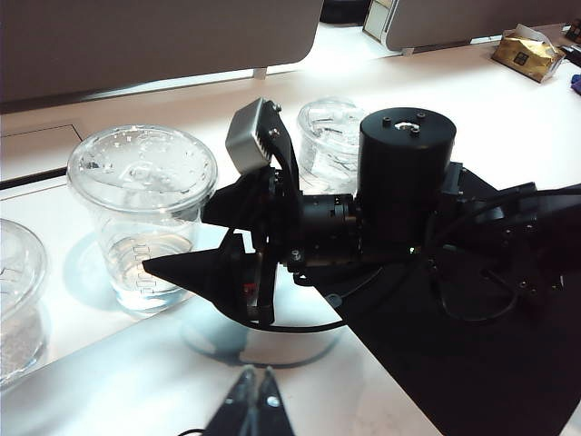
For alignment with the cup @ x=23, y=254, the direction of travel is left.
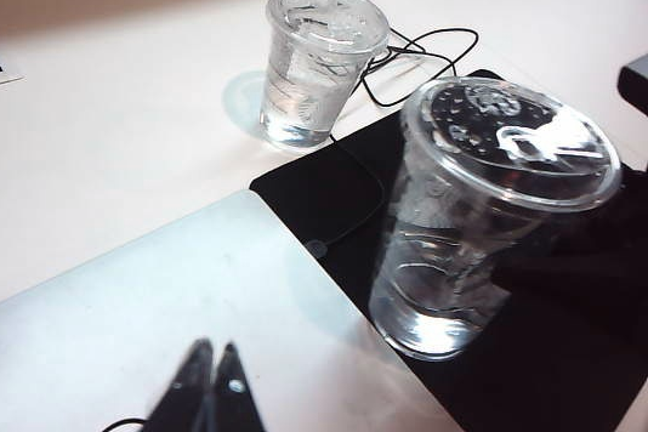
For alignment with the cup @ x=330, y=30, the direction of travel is right.
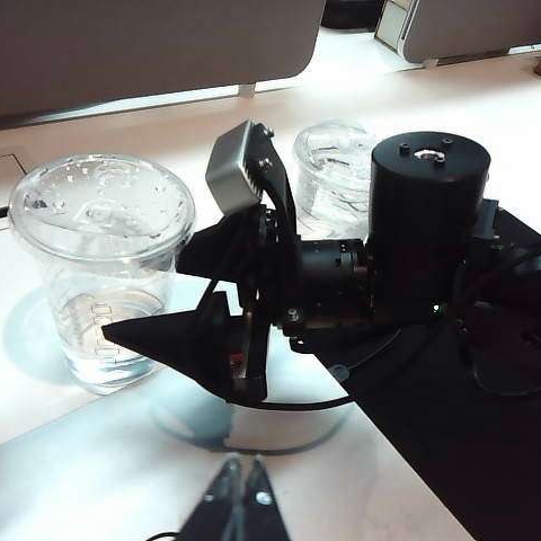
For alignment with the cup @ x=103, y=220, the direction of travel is left.
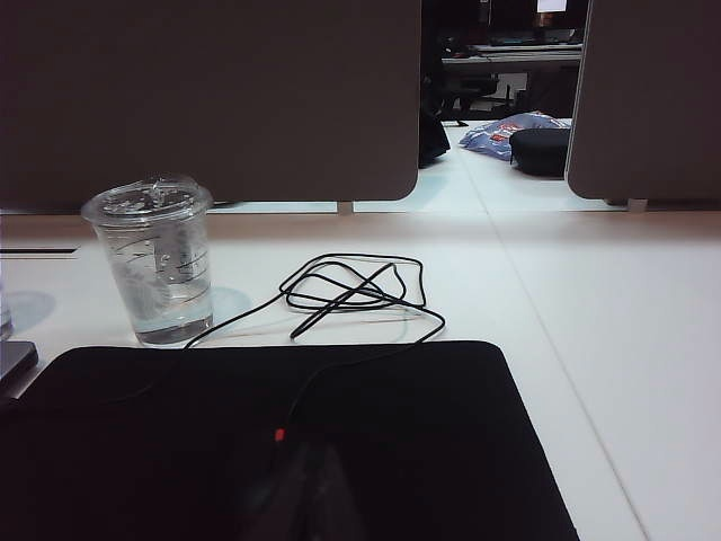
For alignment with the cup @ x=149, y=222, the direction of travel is left.
